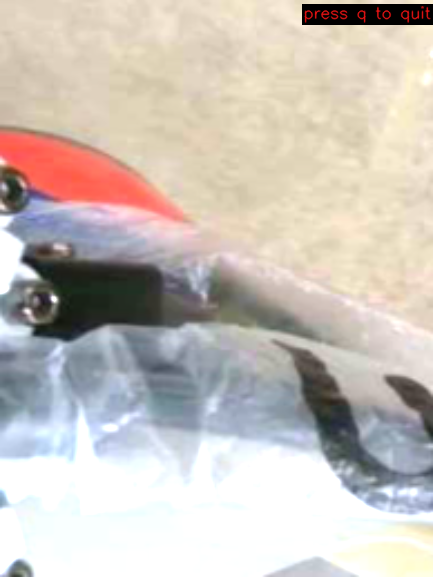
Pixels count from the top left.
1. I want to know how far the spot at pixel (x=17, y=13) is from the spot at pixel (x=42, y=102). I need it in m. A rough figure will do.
0.06 m or so.
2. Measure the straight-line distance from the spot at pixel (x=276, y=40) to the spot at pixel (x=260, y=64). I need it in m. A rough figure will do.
It's about 0.02 m.
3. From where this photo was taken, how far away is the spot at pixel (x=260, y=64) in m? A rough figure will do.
Close to 0.51 m.
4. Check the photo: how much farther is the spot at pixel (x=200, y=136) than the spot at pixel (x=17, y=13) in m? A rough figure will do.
It's 0.08 m deeper.
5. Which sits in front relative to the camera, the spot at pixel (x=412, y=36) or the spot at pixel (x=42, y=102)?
The spot at pixel (x=42, y=102) is in front.
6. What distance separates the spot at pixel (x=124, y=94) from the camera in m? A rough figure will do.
Maybe 0.46 m.
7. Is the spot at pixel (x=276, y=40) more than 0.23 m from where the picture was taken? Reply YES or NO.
YES
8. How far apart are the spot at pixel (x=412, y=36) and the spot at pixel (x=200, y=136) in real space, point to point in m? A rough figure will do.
That's roughly 0.20 m.
